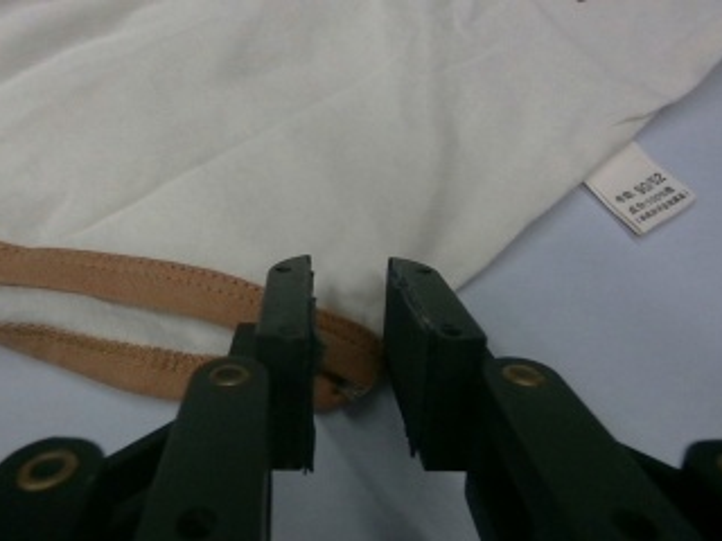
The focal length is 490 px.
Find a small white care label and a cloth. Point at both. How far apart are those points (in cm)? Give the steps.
Small white care label: pixel (641, 194), depth ≈ 14.2 cm
Cloth: pixel (98, 152), depth ≈ 15.1 cm
Gap across the image ≈ 16.3 cm
Depth gap = 15.1 − 14.2 = 0.9 cm
Distance = √(gap across the image² + depth gap²) = √(16.3² + 0.9²) = 16.3 cm
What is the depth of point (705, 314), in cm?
13.0
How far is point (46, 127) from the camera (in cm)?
15.4
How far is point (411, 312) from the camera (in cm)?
8.3
